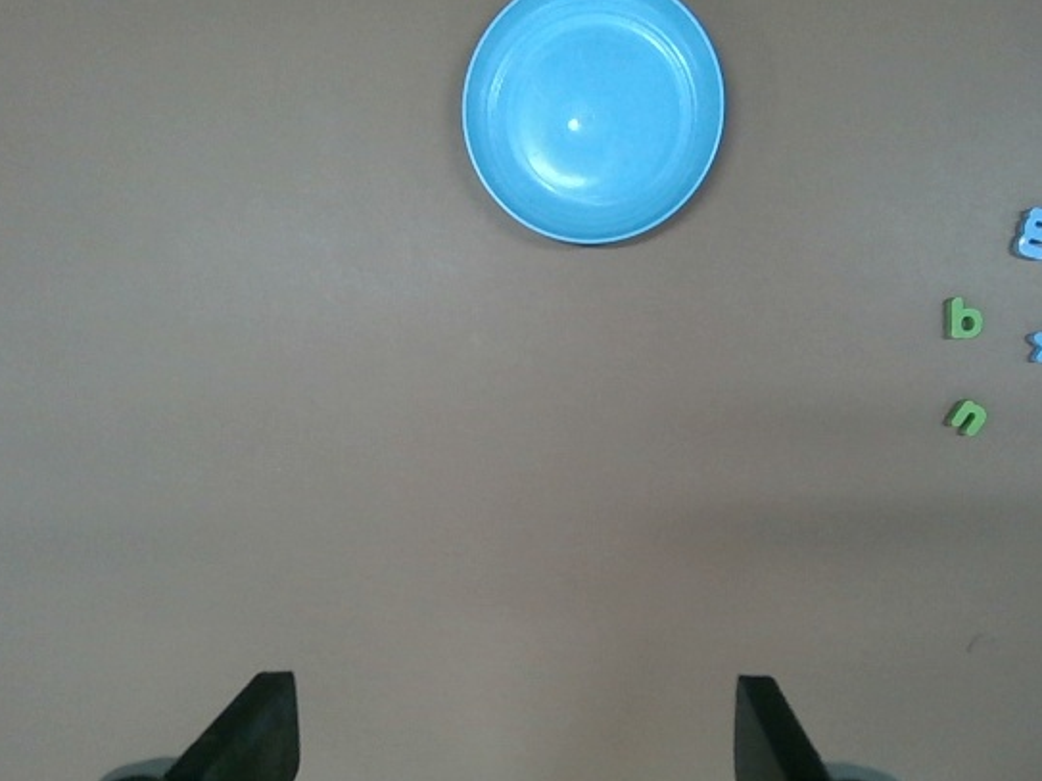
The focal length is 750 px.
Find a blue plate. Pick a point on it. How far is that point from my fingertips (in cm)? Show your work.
Where the fingertips would meet: pixel (515, 717), depth ≈ 16.4 cm
Blue plate: pixel (592, 93), depth ≈ 58.1 cm
Ahead = object depth − fingertip depth = 58.1 − 16.4 = 41.7 cm
Right of the fingertips ≈ 3.3 cm
Down from the fingertips ≈ -33.2 cm
Total distance = √(ahead² + right² + down²) = √(41.7² + 3.3² + (-33.2)²) = 53.4 cm
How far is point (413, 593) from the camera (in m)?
0.659
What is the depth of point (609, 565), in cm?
64.5
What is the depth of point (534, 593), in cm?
65.2
